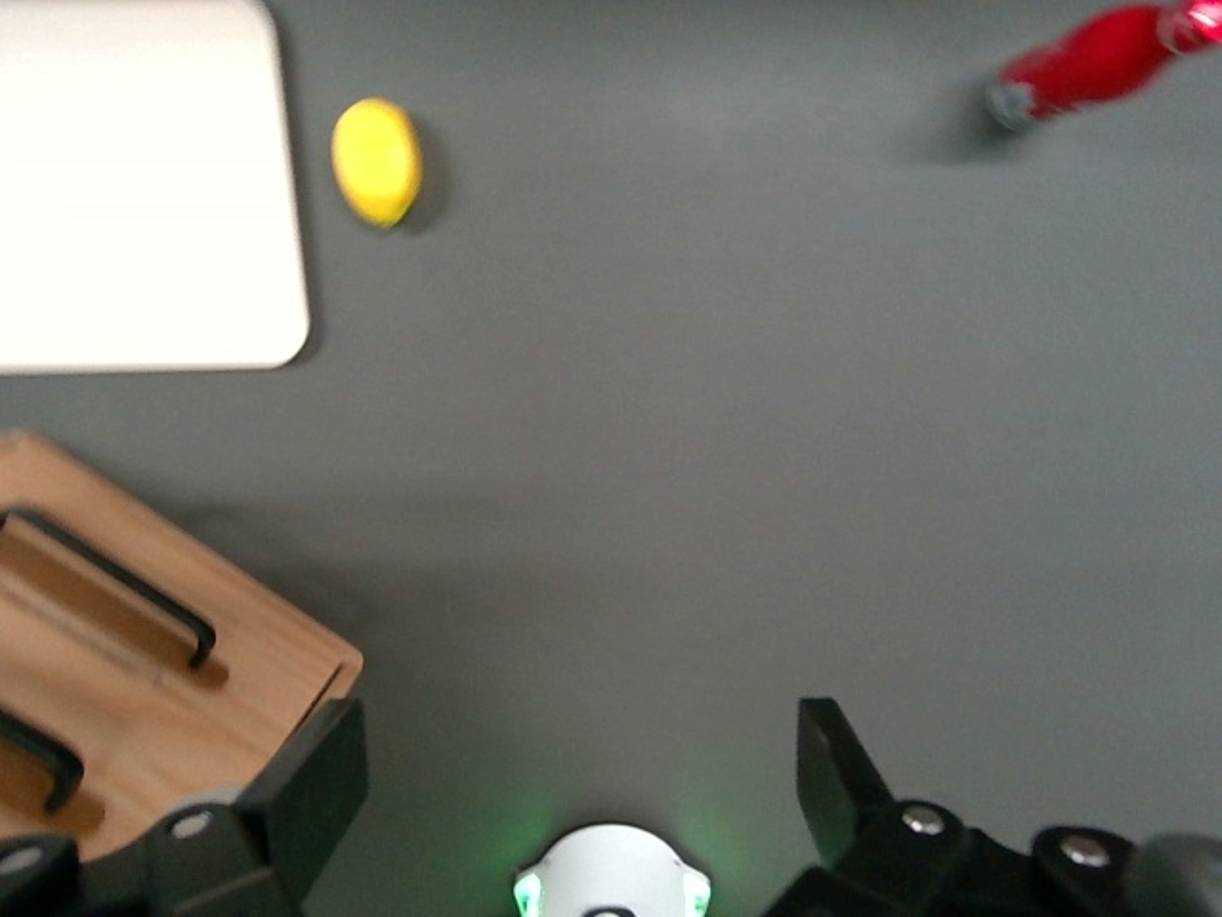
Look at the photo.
Is the yellow lemon too wide relative to a 3 centimetres gripper opening?
yes
To move the yellow lemon at (375, 148) onto the spot where the handle at (205, 635) is, which way and how far in camera left/right, up/down and forward/back?
11.8 centimetres left; 34.5 centimetres down; 0.4 centimetres back
